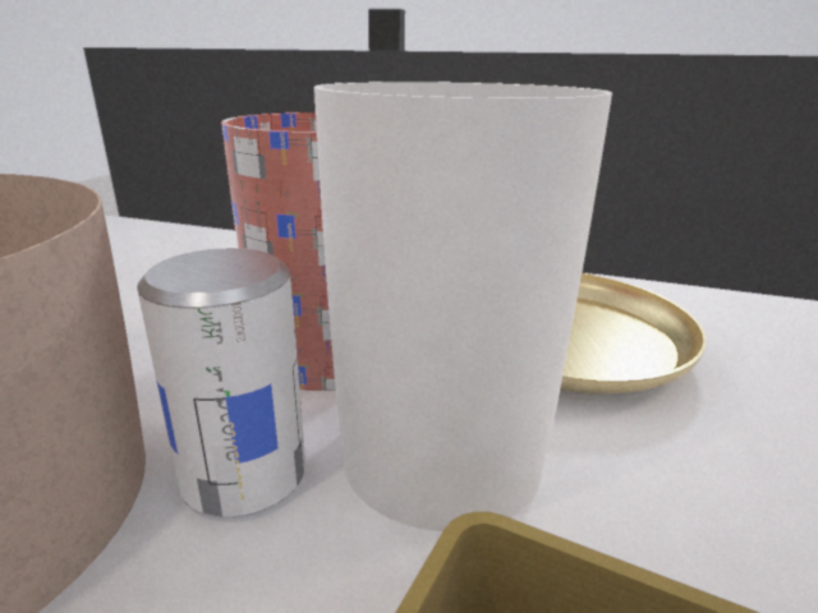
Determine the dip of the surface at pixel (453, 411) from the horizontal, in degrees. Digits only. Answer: 88
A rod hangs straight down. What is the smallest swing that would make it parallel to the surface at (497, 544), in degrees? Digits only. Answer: 0
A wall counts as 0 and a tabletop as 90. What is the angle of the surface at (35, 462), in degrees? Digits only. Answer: 3
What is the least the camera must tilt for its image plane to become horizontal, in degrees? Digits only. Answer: 65
